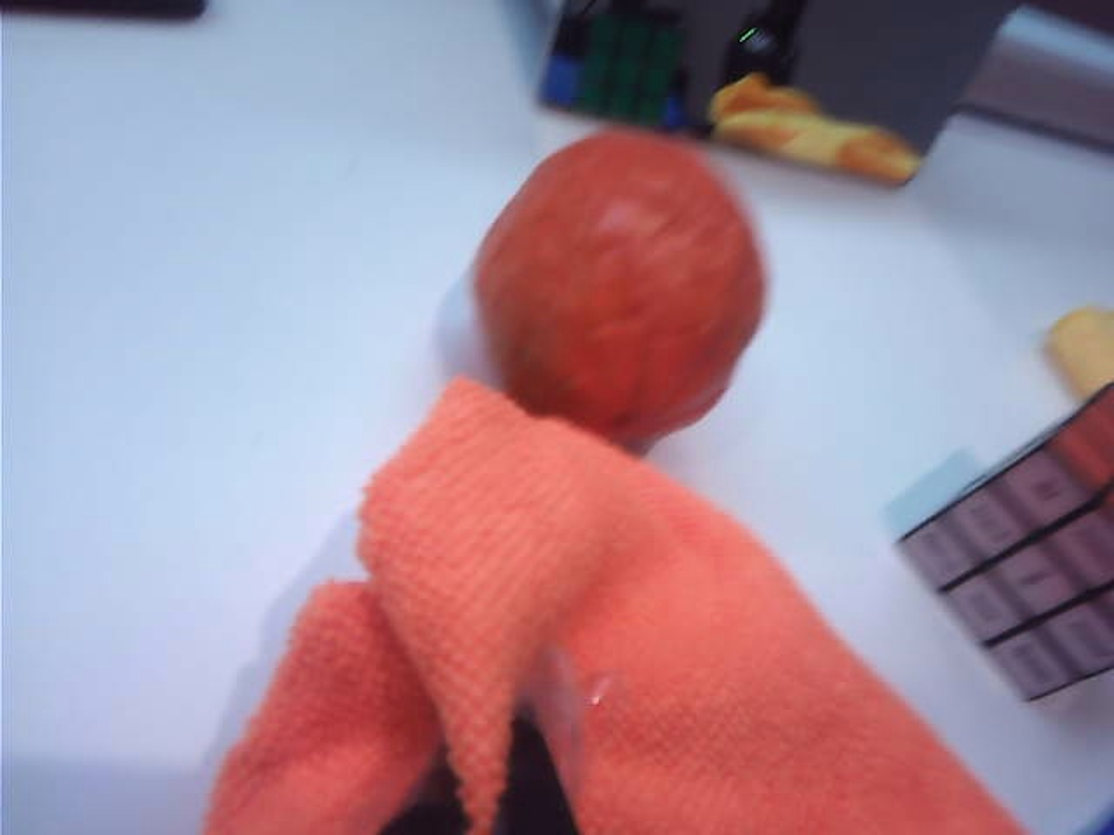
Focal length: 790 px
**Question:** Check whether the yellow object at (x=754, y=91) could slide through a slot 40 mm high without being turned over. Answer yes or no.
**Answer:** Yes.

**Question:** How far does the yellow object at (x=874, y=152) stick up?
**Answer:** It stands 18 mm high.

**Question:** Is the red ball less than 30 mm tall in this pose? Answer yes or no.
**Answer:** No.

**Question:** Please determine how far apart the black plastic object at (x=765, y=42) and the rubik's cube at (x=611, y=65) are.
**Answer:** Just about 65 mm.

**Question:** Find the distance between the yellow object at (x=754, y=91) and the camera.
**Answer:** About 332 mm from the camera.

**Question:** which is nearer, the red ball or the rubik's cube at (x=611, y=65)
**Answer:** The red ball is the nearer one.

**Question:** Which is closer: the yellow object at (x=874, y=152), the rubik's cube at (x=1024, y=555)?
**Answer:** Should be the rubik's cube.

